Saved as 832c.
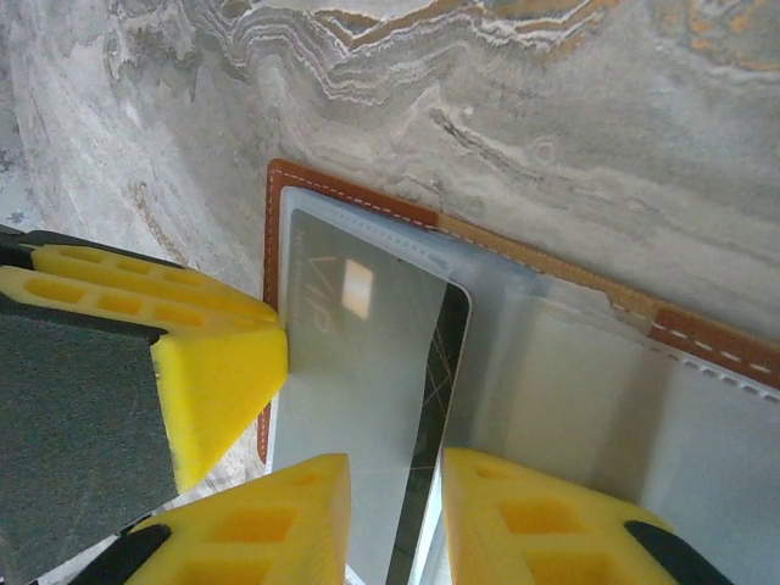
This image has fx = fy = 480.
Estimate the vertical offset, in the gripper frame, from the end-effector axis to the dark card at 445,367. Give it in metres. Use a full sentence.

The gripper-frame vertical offset from the gripper line to the dark card at 445,367 comes out to 0.020 metres up.

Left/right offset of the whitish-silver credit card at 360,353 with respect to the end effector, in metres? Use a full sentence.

Compared with the fingertips, the whitish-silver credit card at 360,353 sits off to the side by 0.008 metres to the left.

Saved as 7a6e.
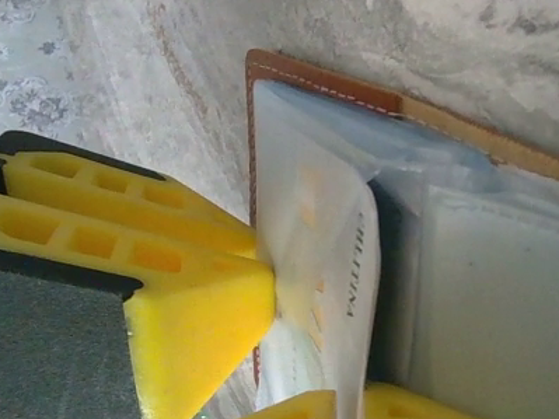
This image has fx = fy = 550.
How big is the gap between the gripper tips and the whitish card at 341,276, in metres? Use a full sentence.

Measured at the fingertips, my distance to the whitish card at 341,276 is 0.024 metres.

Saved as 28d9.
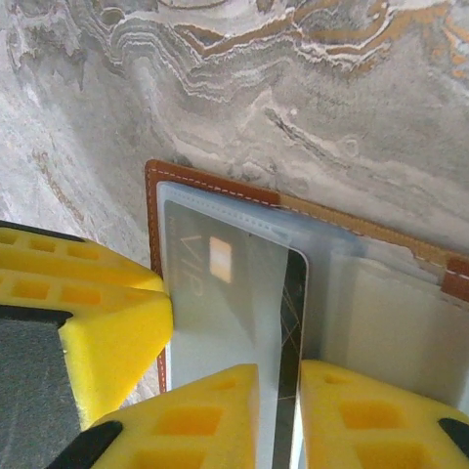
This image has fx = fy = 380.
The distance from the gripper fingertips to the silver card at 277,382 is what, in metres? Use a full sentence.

The silver card at 277,382 is located 0.007 metres from the end effector's fingertips.

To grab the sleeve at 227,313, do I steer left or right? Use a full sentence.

With the gripper as reference, the sleeve at 227,313 sits to the left.

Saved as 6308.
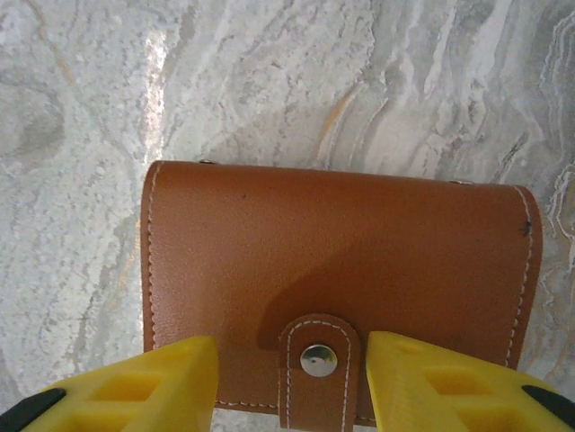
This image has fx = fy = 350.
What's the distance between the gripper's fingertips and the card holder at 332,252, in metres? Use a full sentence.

The straight-line distance between the gripper tips and the card holder at 332,252 is 0.029 metres.

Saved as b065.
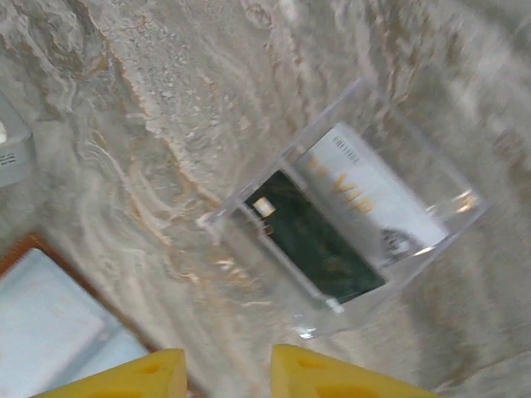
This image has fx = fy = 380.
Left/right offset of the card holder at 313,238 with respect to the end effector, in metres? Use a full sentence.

The lateral move that lines the hand up with the card holder at 313,238 is 0.051 metres to the right.

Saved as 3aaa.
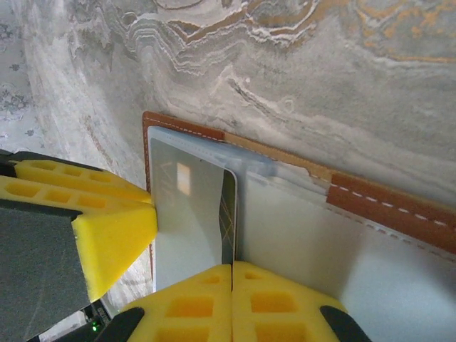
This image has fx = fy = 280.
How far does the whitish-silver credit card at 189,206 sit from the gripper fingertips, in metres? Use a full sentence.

Distance from the claw tips to the whitish-silver credit card at 189,206 is estimated at 0.030 metres.

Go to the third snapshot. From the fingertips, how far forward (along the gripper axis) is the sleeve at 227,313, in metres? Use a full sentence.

For the fingertips to be even with the sleeve at 227,313, the arm must advance 0.019 metres.

